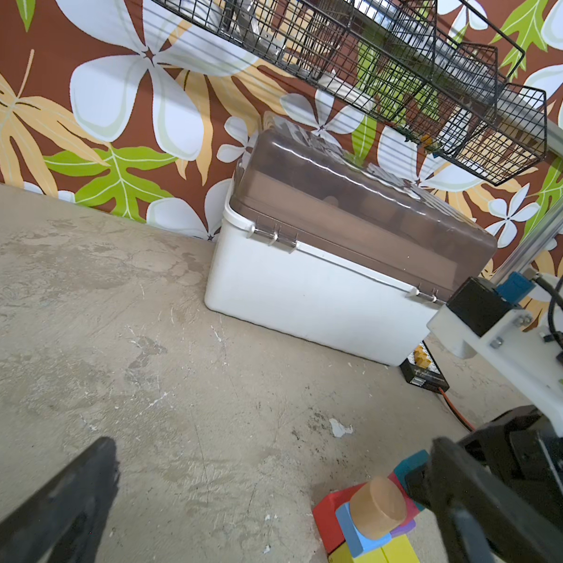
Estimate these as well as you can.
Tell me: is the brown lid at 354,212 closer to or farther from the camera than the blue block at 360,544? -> Farther
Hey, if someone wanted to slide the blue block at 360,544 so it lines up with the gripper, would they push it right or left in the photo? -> Left
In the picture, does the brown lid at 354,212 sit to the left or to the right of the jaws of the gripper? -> Right
